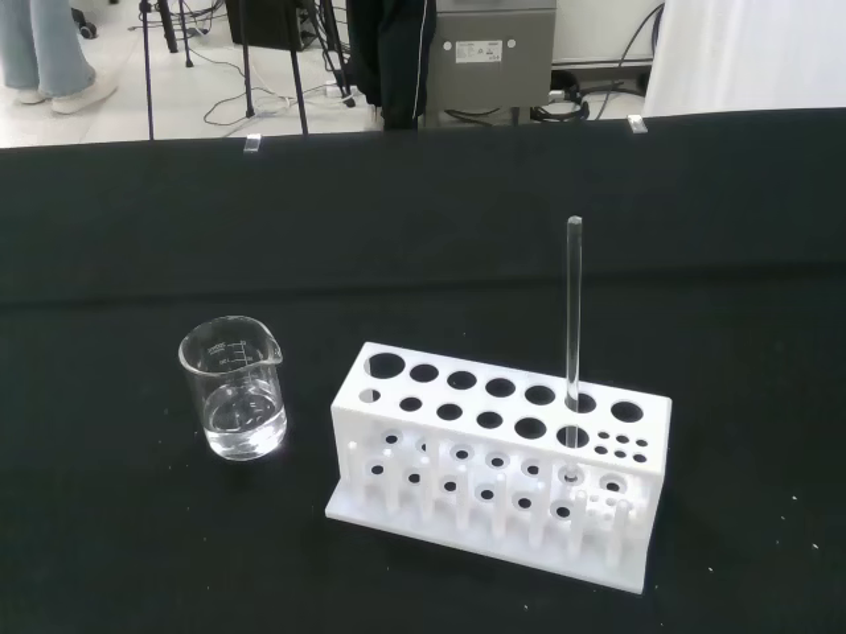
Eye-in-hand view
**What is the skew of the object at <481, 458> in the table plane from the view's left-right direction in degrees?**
17 deg

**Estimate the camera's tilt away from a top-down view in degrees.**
50 deg

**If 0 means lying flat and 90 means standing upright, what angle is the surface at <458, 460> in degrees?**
87 deg

